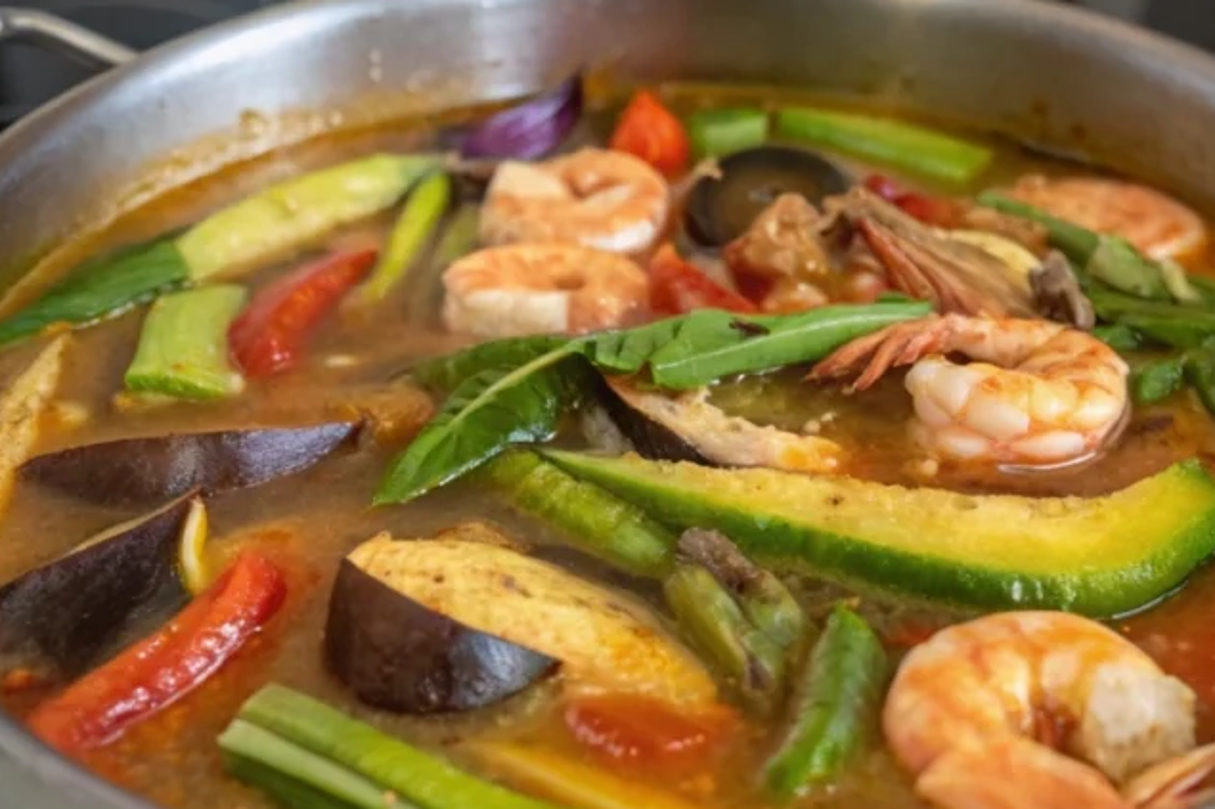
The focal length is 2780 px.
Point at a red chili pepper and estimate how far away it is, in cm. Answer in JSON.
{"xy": [163, 660], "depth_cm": 40.8}
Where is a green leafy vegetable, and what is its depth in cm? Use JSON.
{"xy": [552, 381], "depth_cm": 46.3}
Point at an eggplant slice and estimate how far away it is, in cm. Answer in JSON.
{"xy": [486, 616], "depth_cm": 40.8}
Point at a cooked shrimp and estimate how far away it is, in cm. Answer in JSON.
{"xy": [1055, 733], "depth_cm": 39.0}
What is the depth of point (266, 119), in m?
0.541
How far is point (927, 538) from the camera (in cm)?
42.8
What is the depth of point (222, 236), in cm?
51.2
